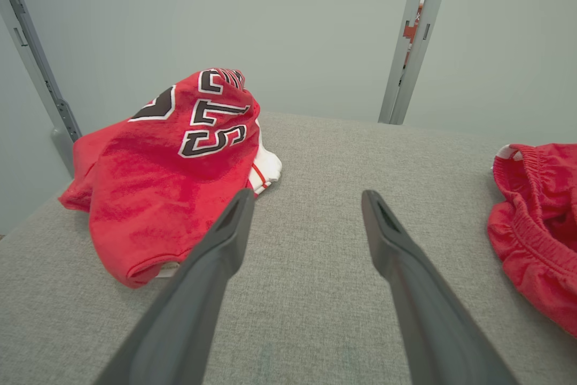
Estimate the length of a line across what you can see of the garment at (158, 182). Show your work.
True size ≈ 17.0 cm
Edge pixels: (89, 225), (258, 123)
Apparent size = sqrt((258 - 89)^2 + (225 - 123)^2) = 197 px
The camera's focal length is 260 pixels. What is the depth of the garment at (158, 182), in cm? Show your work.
Depth = focal length * true size / apparent size = 260 * 17.0 / 197 = 22.4 cm
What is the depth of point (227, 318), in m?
0.169
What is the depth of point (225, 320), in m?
0.169
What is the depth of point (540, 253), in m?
0.173
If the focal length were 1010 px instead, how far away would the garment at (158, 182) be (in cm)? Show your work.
Depth = focal length * true size / apparent size = 1010 * 17.0 / 197 = 87.2 cm
